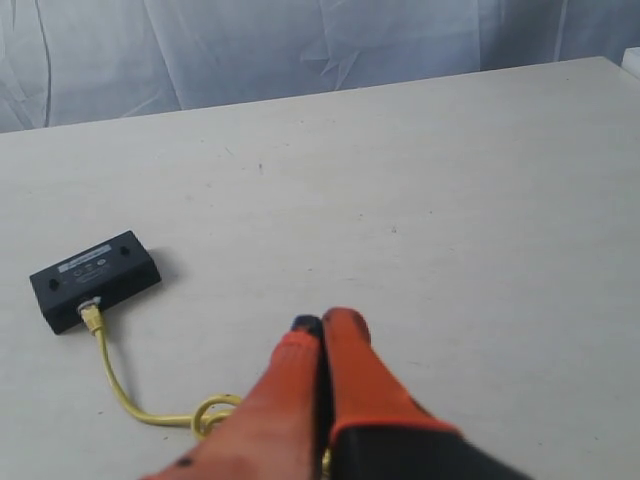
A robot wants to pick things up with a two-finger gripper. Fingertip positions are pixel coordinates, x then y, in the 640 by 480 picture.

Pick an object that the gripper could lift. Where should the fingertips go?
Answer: [[70, 337], [124, 309]]

